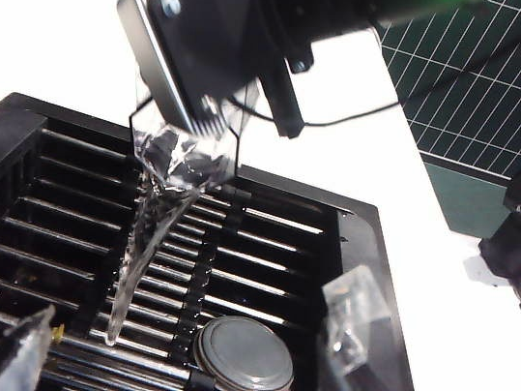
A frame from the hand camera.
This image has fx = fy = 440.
Ignoring sideways offset, the dark slatted rack located at (270, 246) is ahead of the fingertips along the approach axis by 28.4 centimetres.
The remaining forward travel before the fingers are even with the round grey drain plug located at (242, 352) is 16.2 centimetres.
To line the gripper up with the dark slatted rack located at (270, 246), it needs to move 5.8 centimetres right.
In the wrist camera image, pointing straight at the round grey drain plug located at (242, 352) requires the gripper to move down.
